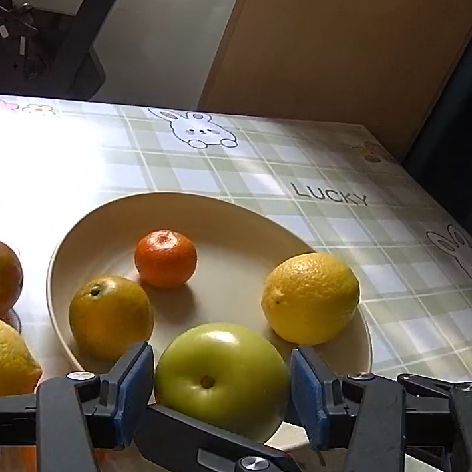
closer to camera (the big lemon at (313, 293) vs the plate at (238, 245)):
the big lemon
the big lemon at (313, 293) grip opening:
6 centimeters
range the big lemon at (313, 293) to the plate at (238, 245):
9 centimeters
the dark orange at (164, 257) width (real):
4 centimeters
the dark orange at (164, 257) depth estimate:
29 centimeters
